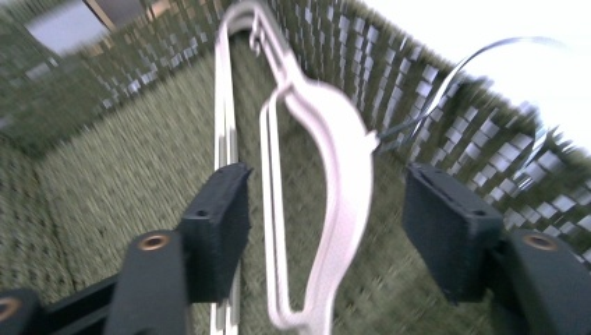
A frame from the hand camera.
Between the spot at pixel (392, 140) and the spot at pixel (82, 147), the one that comes first in depth is the spot at pixel (392, 140).
Between the spot at pixel (103, 208) and the spot at pixel (353, 39), the one that lies farther from the camera is the spot at pixel (103, 208).
The range from the camera to the spot at pixel (512, 200) is 161 millimetres.
